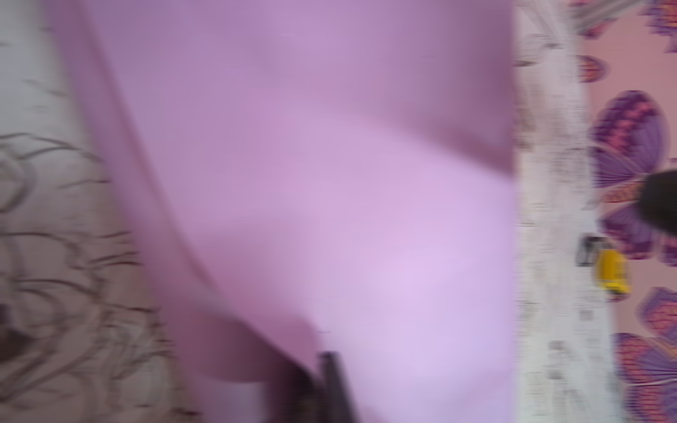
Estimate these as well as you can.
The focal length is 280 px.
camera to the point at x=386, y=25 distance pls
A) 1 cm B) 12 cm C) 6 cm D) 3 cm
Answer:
B
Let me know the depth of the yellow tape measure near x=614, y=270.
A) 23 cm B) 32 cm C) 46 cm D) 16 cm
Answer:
C
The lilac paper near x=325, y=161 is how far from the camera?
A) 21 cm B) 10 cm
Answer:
B
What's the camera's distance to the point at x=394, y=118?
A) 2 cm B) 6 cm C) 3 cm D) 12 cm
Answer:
D
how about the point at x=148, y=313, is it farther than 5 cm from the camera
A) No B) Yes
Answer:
B
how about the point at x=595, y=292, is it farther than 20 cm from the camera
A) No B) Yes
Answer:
B
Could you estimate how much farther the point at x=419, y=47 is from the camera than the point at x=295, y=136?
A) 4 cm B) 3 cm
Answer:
A
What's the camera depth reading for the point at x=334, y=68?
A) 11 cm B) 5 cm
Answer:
A
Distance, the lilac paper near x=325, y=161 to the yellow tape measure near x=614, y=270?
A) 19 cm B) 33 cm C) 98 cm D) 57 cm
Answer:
D
